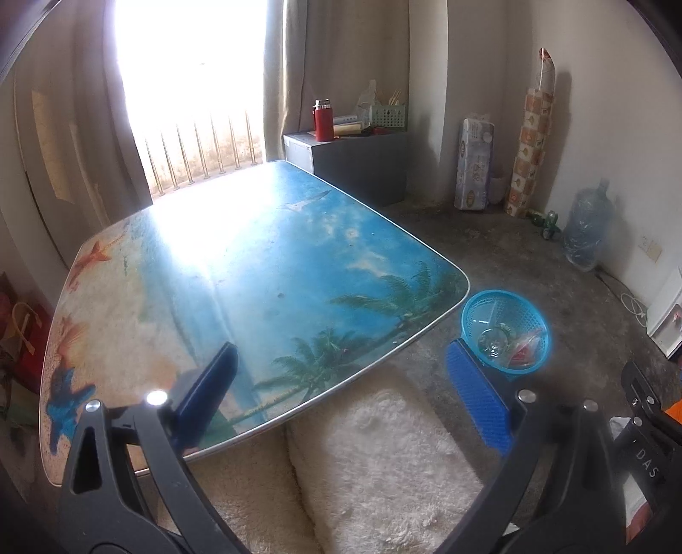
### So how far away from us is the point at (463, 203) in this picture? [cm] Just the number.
133.0

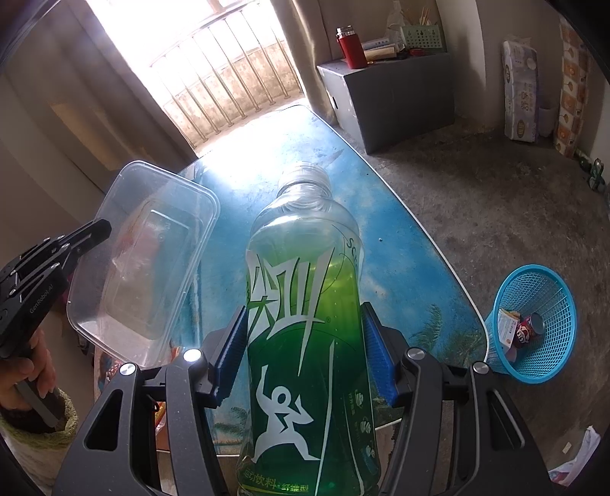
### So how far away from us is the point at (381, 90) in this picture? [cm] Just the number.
73.9

